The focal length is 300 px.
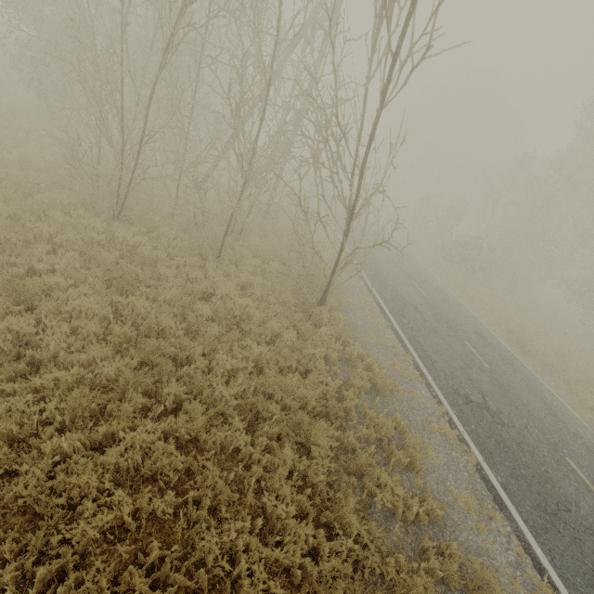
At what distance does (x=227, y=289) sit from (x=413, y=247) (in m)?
21.8

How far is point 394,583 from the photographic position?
4.50 metres

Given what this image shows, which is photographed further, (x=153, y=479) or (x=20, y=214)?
(x=20, y=214)

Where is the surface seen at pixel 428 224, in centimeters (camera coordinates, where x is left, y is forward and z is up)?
(-1331, 3009, 738)

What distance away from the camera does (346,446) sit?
254 inches

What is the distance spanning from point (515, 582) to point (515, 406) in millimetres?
5915

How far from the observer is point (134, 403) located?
5.05 m

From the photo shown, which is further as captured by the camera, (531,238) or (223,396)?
(531,238)

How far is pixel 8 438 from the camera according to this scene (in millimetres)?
4254

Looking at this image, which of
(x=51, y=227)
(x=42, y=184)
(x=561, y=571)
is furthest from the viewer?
(x=42, y=184)

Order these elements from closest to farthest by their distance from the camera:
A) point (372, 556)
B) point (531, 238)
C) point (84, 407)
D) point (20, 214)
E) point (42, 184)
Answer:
point (372, 556), point (84, 407), point (20, 214), point (42, 184), point (531, 238)

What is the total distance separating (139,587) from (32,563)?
1281 mm

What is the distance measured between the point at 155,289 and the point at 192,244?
2.35 m

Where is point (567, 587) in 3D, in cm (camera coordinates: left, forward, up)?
(-505, 555, -543)

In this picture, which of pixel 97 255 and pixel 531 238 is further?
pixel 531 238

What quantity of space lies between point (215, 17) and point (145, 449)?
897 centimetres

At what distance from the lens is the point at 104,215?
29.3 feet

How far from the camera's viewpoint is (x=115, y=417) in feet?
16.4

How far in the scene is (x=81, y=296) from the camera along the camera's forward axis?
616 cm

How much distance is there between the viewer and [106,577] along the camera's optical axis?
3627 mm

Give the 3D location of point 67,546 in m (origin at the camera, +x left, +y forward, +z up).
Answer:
(2.72, 3.51, -2.95)

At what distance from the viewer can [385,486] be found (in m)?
5.96
